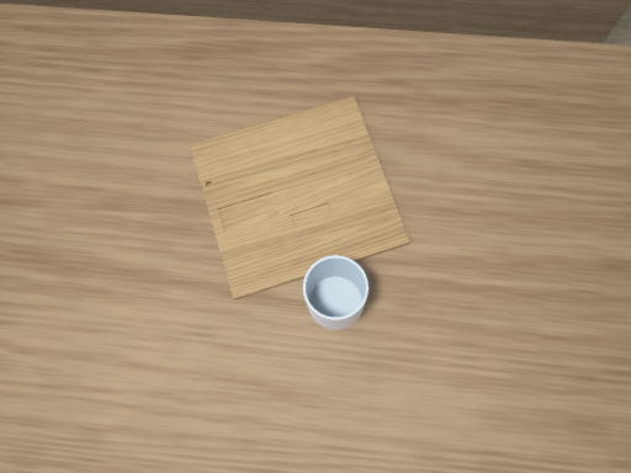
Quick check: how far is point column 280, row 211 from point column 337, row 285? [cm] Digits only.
10.5

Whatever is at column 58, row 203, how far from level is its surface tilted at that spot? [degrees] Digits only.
0

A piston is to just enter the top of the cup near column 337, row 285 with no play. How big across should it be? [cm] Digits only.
5.8

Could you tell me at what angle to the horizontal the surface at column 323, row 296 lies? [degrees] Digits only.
0

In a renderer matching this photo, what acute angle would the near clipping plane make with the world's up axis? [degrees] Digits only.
73

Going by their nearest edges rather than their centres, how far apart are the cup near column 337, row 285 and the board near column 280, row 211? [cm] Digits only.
0.7

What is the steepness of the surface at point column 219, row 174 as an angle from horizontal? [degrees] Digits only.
0

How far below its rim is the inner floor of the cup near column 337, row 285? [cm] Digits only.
7.6

